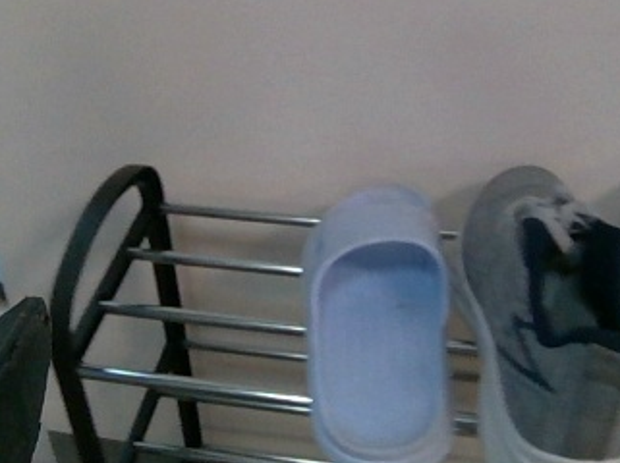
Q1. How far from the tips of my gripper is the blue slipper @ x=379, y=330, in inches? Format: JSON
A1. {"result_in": 15.8}

